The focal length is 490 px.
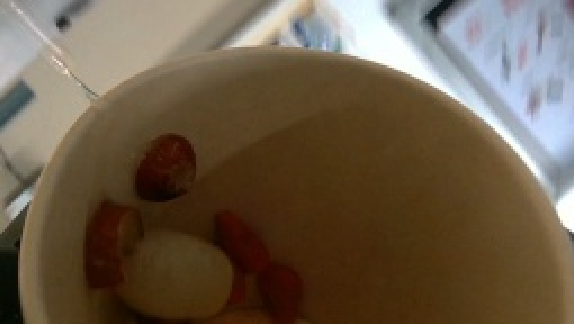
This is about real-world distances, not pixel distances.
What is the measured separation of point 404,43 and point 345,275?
4.666 feet

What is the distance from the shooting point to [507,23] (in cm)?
149.6

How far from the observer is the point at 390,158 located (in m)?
0.10

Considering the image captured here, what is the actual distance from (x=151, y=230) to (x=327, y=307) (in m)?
0.06

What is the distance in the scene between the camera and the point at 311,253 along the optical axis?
13.2cm

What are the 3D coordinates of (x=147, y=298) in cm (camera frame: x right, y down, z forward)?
(-3.0, 2.9, 10.0)

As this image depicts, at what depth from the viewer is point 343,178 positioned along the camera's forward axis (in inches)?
4.45

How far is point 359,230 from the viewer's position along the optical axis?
0.386 ft

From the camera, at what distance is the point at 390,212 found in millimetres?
106

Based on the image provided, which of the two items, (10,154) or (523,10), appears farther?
(523,10)

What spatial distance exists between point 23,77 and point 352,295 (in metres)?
1.44

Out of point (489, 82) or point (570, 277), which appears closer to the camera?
point (570, 277)

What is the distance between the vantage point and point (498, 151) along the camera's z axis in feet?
0.28

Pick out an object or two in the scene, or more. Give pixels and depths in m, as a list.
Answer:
- cup [424, 228]: 0.098 m

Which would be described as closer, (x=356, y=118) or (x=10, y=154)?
(x=356, y=118)

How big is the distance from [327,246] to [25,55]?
84.45 inches

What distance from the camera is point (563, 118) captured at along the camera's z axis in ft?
5.06

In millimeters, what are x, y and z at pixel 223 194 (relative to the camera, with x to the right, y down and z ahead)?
(-16, 8, 119)
